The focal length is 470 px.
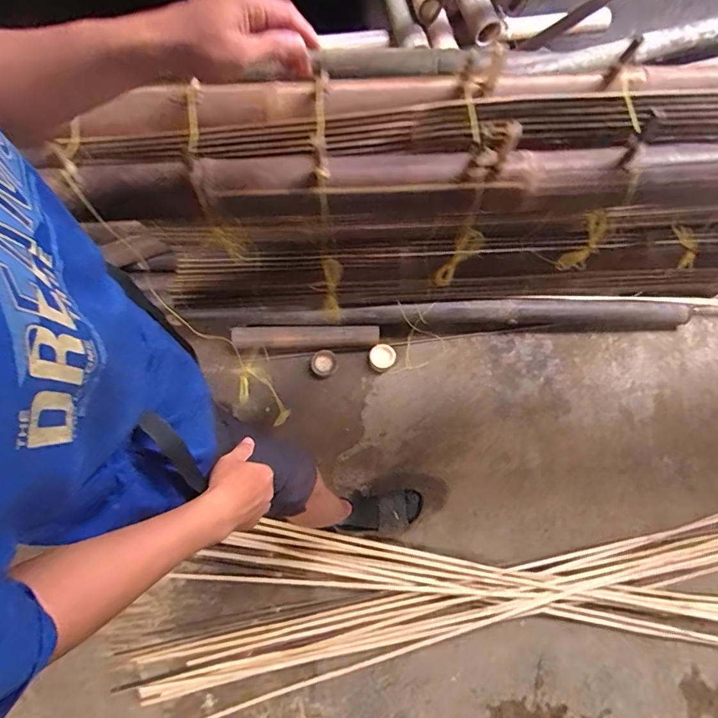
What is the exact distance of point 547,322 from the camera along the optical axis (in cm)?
149.4

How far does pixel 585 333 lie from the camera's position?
5.009 feet

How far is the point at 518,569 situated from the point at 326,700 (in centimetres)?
61.9

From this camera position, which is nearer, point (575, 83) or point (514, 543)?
point (575, 83)

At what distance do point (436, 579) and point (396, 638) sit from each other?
0.184 meters

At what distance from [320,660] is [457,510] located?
1.788 feet

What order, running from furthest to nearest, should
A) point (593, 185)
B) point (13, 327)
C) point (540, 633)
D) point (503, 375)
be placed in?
point (503, 375)
point (540, 633)
point (593, 185)
point (13, 327)

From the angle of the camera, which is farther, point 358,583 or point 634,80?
point 358,583

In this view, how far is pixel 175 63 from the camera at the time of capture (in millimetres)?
411

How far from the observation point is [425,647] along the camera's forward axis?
1.260 metres

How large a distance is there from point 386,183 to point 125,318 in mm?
346

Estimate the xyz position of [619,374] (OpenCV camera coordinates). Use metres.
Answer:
(0.825, 0.050, 1.500)

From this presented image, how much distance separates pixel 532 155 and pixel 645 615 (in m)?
1.293

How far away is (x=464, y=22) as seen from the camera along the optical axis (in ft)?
4.447

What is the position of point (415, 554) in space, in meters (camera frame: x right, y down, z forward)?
(0.159, 0.549, 1.329)

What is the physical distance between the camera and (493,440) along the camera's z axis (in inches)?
55.12

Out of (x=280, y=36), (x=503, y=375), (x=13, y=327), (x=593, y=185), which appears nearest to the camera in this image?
(x=13, y=327)

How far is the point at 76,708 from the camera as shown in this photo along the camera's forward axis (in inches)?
48.15

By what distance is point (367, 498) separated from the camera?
137.5cm

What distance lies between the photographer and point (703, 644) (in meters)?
1.262

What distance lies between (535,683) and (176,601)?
0.985 meters

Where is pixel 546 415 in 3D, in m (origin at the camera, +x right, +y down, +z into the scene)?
(0.573, 0.173, 1.450)

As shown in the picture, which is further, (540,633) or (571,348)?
(571,348)
